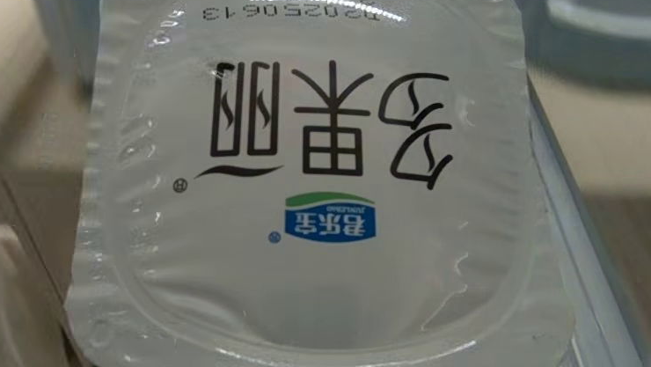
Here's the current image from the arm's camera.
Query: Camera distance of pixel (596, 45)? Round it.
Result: about 55 cm
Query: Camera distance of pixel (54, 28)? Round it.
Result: about 46 cm
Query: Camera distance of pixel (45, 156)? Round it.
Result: about 45 cm
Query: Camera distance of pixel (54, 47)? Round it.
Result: about 47 cm
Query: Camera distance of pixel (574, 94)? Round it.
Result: about 56 cm
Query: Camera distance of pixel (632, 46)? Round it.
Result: about 54 cm
